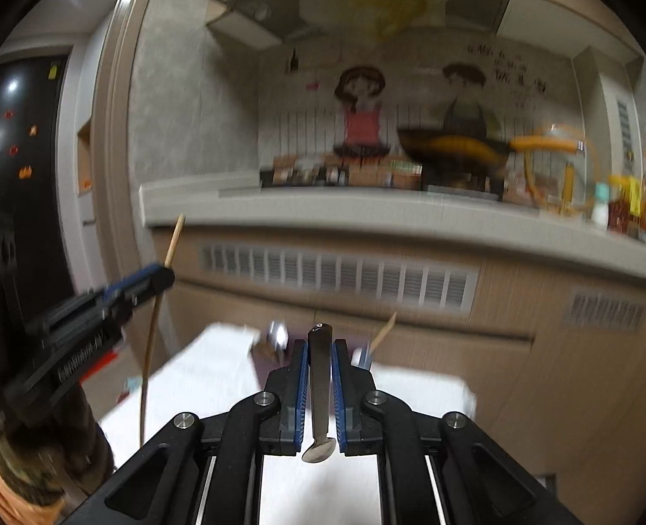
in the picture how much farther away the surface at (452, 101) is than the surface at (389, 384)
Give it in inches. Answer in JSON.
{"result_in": 11.5}
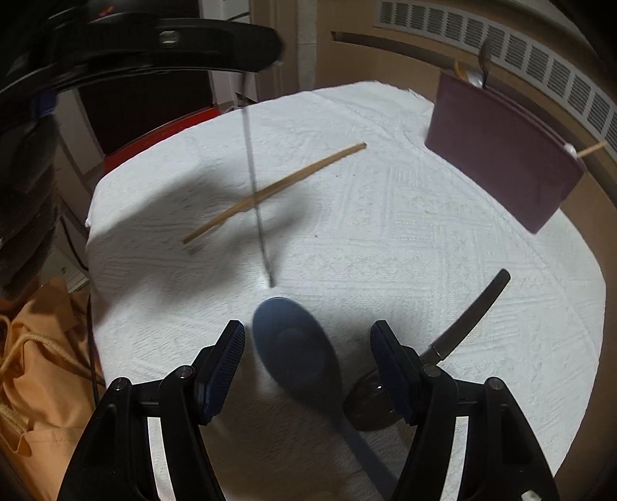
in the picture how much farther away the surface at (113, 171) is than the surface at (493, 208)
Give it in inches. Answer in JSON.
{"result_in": 2.1}
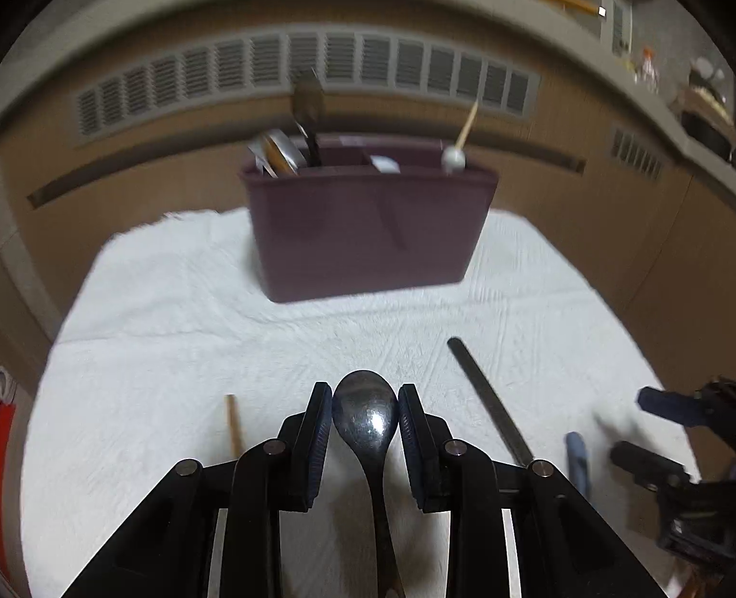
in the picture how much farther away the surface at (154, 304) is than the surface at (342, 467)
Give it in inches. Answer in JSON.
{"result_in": 2.8}
